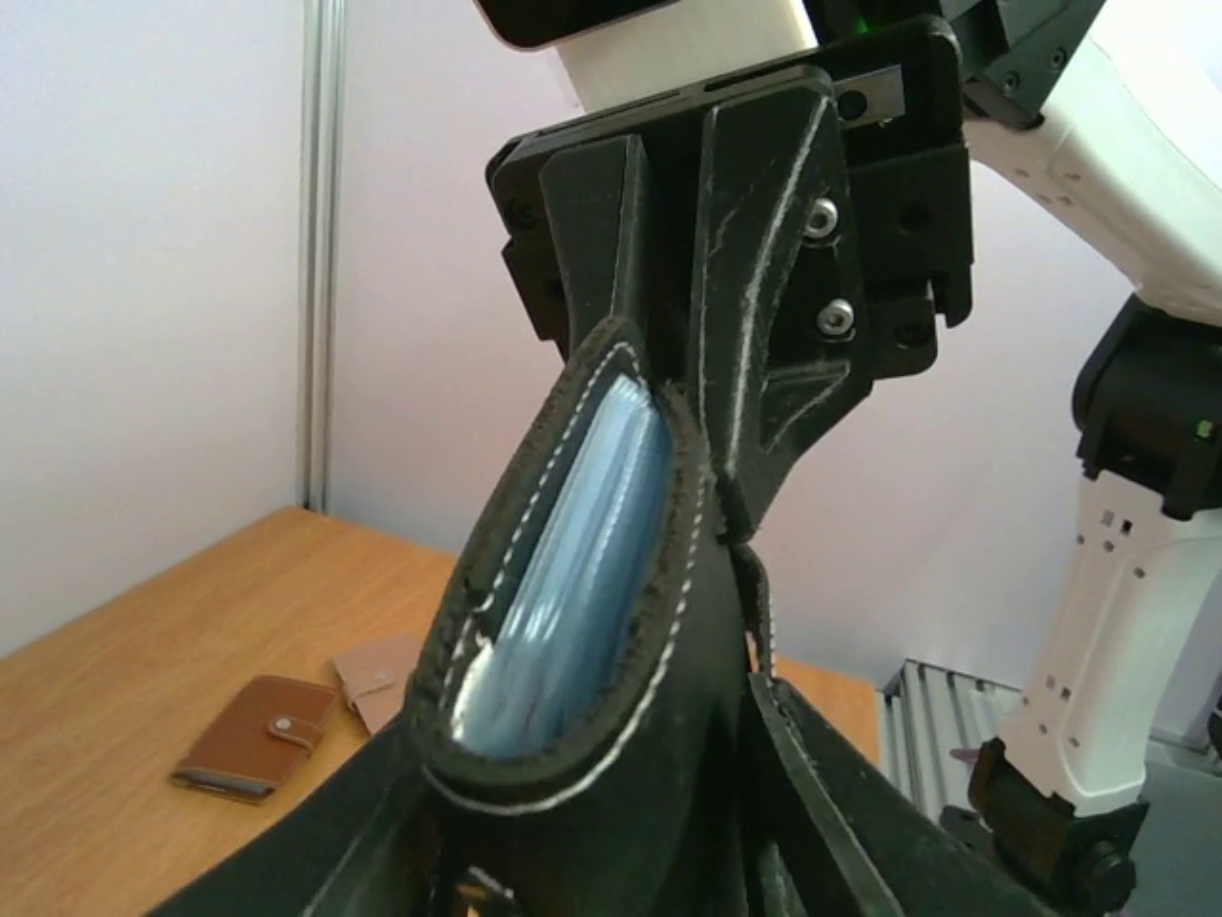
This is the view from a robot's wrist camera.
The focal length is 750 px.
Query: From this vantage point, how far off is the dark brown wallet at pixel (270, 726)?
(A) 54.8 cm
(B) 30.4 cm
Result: (A) 54.8 cm
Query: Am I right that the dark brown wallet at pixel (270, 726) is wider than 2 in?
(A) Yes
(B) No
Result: (A) Yes
